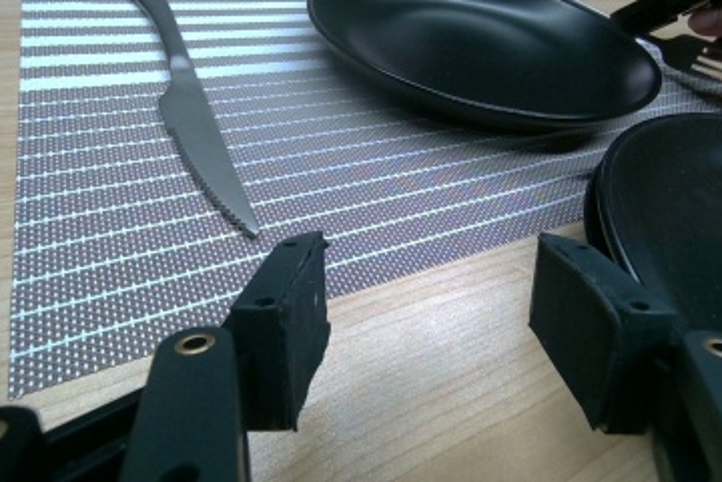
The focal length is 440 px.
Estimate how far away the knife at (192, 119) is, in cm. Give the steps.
Real span: about 2.2 cm
Edge pixels: (167, 130), (211, 111)
Apparent span = sqrt((211 - 167)^2 + (130 - 111)^2) = 48 px
Distance = focal length * real span / apparent span = 440 * 2.2 / 48 = 20.2 cm
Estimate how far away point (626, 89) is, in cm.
24.3
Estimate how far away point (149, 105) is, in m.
0.198
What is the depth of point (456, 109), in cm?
19.8
